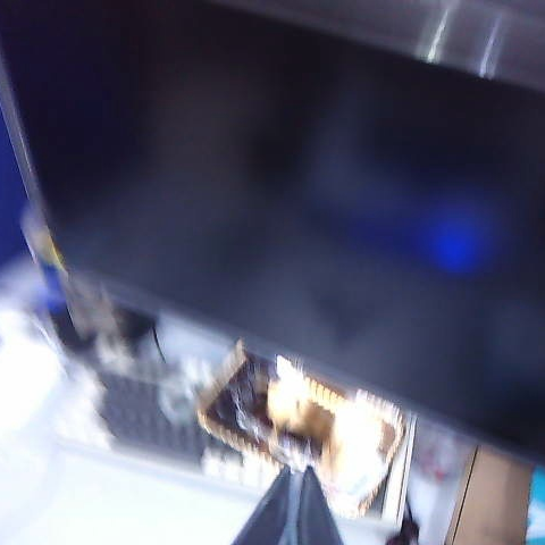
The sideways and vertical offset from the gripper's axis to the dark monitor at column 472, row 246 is 10 cm right and 10 cm down.
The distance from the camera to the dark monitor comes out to 39 cm.
